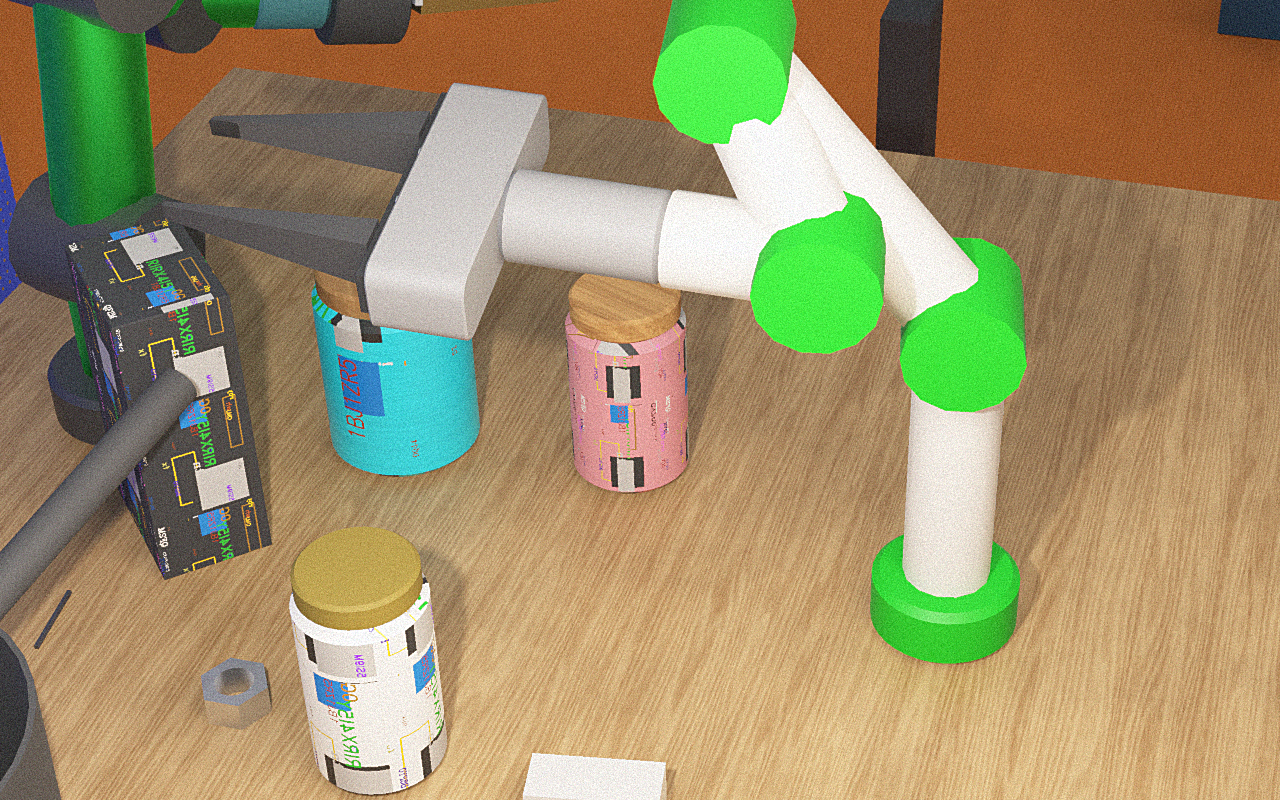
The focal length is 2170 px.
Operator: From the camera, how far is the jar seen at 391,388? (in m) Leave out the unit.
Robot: 1.22
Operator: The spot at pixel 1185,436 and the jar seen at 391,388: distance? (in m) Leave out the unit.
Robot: 0.46
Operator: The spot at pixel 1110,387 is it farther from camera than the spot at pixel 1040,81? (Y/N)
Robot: N.
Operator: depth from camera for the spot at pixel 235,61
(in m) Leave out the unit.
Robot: 3.48
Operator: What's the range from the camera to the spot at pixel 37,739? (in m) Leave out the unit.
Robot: 0.95
